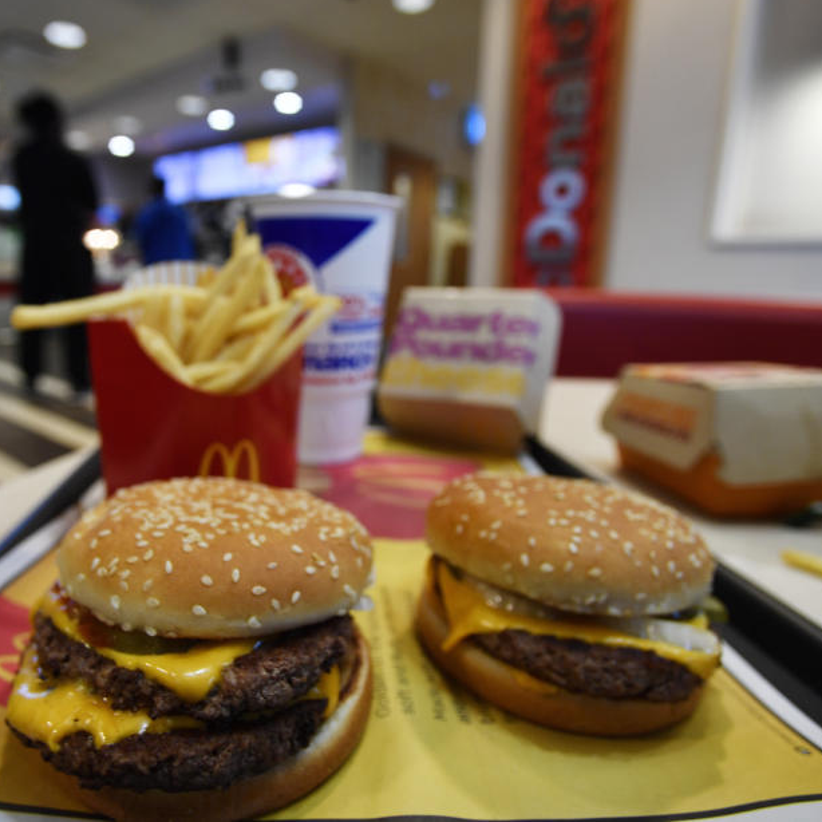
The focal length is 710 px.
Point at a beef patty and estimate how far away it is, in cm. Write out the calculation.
Pixel: (234, 686)
Edges: (47, 675), (352, 667)
Span in the image = √((352 − 47)² + (675 − 667)²) = 305 px
Actual span ≈ 9.2 cm
Distance = focal length × actual span / span in the image = 710 × 9.2 / 305 = 21.4 cm
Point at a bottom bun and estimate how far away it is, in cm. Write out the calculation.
Pixel: (534, 690)
Edges: (419, 636), (668, 724)
Span in the image = √((668 − 419)² + (724 − 636)²) = 264 px
Actual span ≈ 8.9 cm
Distance = focal length × actual span / span in the image = 710 × 8.9 / 264 = 23.9 cm
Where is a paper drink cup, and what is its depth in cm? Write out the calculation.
Pixel: (355, 330)
Edges: (328, 190), (342, 461)
Span in the image = √((342 − 328)² + (461 − 190)²) = 271 px
Actual span ≈ 15.4 cm
Distance = focal length × actual span / span in the image = 710 × 15.4 / 271 = 40.3 cm
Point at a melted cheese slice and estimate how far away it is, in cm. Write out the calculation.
Pixel: (98, 715)
Edges: (7, 710), (336, 704)
Span in the image = √((336 − 7)² + (710 − 704)²) = 329 px
Actual span ≈ 9.5 cm
Distance = focal length × actual span / span in the image = 710 × 9.5 / 329 = 20.5 cm
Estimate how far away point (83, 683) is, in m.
0.213
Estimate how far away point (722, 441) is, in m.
0.346
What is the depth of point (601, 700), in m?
0.234
